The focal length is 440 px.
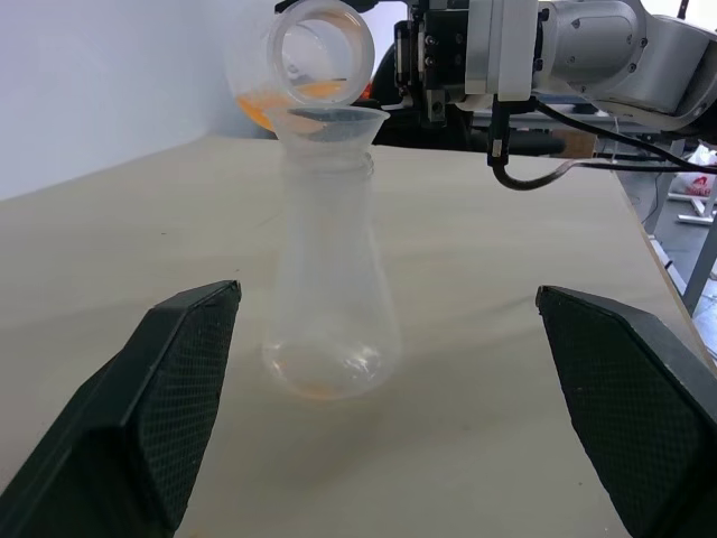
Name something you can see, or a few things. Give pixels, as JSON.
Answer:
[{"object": "funnel", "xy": [333, 120]}, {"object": "orange liquid", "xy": [266, 105]}]

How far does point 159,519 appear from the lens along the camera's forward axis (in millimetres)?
63

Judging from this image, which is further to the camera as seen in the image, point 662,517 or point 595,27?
point 595,27

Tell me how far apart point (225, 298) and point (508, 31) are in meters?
0.190

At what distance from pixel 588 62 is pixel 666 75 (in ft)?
0.171

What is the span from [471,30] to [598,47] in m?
0.085

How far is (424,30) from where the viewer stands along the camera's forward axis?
0.218m

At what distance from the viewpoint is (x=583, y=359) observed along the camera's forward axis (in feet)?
0.272

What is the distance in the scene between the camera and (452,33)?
217 mm

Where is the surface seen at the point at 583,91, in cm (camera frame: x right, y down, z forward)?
(13.9, -11.1, 27.1)

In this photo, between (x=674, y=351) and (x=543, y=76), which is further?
(x=543, y=76)

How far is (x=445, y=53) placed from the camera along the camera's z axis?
0.723 feet

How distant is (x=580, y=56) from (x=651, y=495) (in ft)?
0.822

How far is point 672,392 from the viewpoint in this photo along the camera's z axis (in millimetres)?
60

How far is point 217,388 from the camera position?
85 millimetres

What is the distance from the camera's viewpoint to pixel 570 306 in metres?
0.088

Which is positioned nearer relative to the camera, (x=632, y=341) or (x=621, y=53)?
(x=632, y=341)

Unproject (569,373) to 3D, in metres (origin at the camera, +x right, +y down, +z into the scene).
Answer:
(0.042, 0.021, 0.088)
